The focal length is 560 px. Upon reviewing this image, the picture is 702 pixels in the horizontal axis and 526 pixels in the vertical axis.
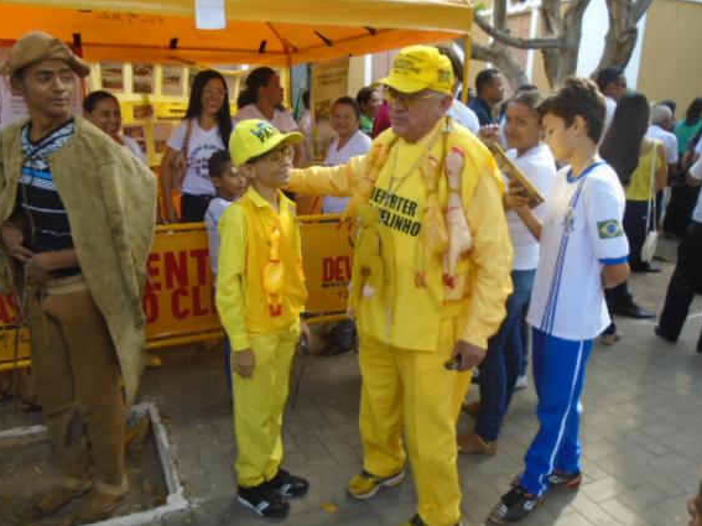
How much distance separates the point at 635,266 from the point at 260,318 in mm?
6417

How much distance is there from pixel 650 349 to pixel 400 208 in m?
3.82

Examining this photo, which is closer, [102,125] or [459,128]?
[459,128]

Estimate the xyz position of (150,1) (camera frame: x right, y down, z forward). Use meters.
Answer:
(-1.22, -1.58, 3.41)

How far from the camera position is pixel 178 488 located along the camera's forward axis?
3051 millimetres

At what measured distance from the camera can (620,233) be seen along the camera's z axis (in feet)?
8.26

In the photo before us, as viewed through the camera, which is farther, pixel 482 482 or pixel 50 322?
pixel 482 482

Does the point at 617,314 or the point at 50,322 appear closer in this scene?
the point at 50,322

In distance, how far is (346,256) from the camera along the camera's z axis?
4.56m

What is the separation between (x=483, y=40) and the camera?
19834mm

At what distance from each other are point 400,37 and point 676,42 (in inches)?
602

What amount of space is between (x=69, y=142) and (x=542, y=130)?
237cm

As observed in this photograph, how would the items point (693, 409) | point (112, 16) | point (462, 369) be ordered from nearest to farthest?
1. point (462, 369)
2. point (693, 409)
3. point (112, 16)

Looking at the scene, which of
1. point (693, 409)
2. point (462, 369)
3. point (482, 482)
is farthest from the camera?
point (693, 409)

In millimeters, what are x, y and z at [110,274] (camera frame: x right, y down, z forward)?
(-1099, 51, 2589)

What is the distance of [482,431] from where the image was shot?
11.4ft

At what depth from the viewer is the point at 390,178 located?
2536 millimetres

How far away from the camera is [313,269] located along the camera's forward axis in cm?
444

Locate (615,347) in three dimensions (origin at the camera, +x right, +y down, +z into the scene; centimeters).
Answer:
(243, 77, 517)

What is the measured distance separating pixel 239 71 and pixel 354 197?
6754 millimetres

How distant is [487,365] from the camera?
3.31 metres

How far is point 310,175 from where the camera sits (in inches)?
119

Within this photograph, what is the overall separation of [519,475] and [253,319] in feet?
5.37
